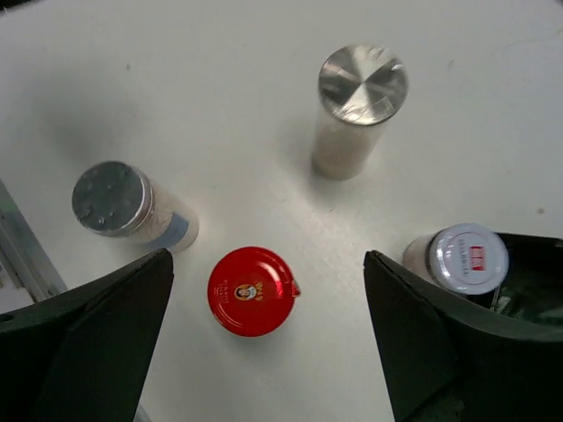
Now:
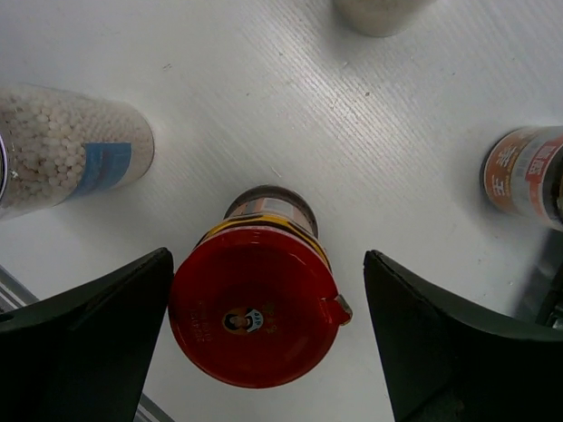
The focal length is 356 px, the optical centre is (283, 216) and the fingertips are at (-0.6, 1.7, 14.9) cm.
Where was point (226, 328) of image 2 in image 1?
[236, 296]
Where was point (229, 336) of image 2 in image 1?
[237, 301]
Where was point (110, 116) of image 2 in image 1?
[182, 206]
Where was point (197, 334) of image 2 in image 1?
[220, 299]
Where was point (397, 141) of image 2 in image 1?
[349, 239]
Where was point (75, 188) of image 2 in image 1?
[162, 234]
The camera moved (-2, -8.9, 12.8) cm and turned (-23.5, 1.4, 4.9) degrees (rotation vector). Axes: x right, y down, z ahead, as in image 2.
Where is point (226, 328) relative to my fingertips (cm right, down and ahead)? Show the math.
Match in image 1: (236, 296)
Lens distortion: small
Corrected for the turn = (236, 296) rotated by (23.5, -1.4, -4.9) degrees = (228, 152)
Shift in y = 152 - 328 = -176 px
Pixels from centre = 152 - 216 = -64 px
Depth = (focal length × move down - pixels from centre × move ahead) / shift = (356 × (-8.9) - (-64) × 12.8) / (-176) = (-3168.4 - (-819.2)) / (-176) = -2349.2 / (-176) = 13.3 cm
Right of the camera = (x - centre x) × depth / focal length = (226 - 283) × 13.3 / 356 = -2.1 cm
Down from the camera = (y - centre y) × depth / focal length = (328 - 216) × 13.3 / 356 = 4.2 cm
Offset = (right, down, depth) - fingertips = (-2.1, 4.2, 13.3) - (-0.6, 1.7, 14.9) = (-1.5, 2.5, -1.6) cm
Between the fingers? maybe
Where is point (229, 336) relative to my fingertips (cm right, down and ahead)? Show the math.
Match in image 1: (237, 301)
Lens distortion: small
Corrected for the turn = (237, 301) rotated by (23.5, -1.4, -4.9) degrees = (230, 157)
Shift in y = 157 - 336 = -179 px
Pixels from centre = 157 - 216 = -59 px
Depth = (focal length × move down - pixels from centre × move ahead) / shift = (356 × (-8.9) - (-59) × 12.8) / (-179) = (-3168.4 - (-755.2)) / (-179) = -2413.2 / (-179) = 13.5 cm
Right of the camera = (x - centre x) × depth / focal length = (229 - 283) × 13.5 / 356 = -2.0 cm
Down from the camera = (y - centre y) × depth / focal length = (336 - 216) × 13.5 / 356 = 4.6 cm
Offset = (right, down, depth) - fingertips = (-2.0, 4.6, 13.5) - (-0.6, 1.7, 14.9) = (-1.4, 2.9, -1.4) cm
Between the fingers? maybe
